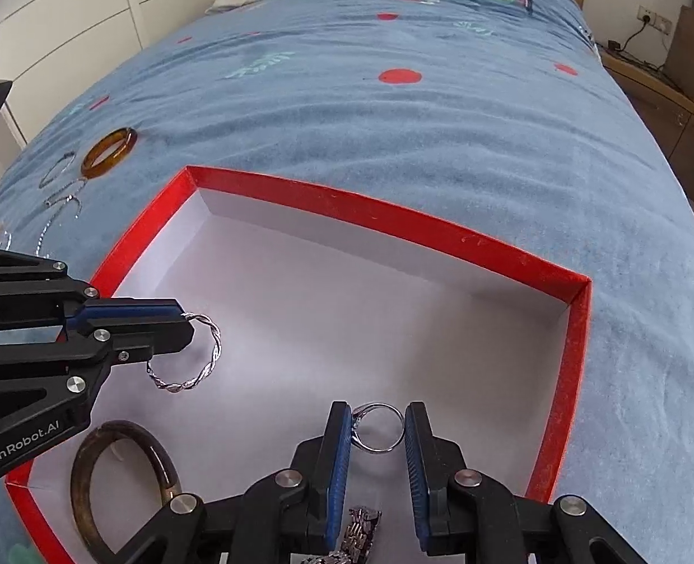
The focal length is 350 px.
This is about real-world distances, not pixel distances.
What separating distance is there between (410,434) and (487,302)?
70 millimetres

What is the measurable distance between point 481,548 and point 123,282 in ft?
0.62

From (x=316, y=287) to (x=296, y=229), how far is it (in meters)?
0.03

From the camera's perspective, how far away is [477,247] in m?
0.12

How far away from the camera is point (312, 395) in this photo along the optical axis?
0.435 ft

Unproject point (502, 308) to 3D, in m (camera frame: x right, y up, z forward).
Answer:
(0.065, -0.010, 0.134)

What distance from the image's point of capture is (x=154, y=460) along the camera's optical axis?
117mm

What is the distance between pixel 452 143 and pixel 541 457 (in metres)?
0.20

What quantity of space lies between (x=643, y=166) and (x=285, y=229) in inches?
12.67

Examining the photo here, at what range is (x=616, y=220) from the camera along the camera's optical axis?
0.558 ft

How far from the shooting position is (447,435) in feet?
0.38

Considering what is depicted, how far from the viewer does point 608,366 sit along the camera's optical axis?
0.12 m

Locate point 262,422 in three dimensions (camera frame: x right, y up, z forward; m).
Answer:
(-0.035, -0.056, 0.129)

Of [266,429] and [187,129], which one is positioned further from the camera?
[187,129]

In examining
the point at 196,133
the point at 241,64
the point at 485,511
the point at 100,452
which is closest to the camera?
the point at 485,511

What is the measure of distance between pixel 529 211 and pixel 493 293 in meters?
0.07

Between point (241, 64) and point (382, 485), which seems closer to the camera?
point (382, 485)

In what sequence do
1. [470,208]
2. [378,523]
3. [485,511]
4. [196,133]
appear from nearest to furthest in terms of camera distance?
[485,511] → [378,523] → [470,208] → [196,133]

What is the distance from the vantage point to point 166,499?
0.11 metres

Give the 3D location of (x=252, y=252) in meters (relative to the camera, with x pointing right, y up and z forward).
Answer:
(-0.050, 0.016, 0.178)

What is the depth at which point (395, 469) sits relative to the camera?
111 millimetres

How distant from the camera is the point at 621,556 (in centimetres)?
3.3

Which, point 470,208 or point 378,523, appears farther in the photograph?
point 470,208
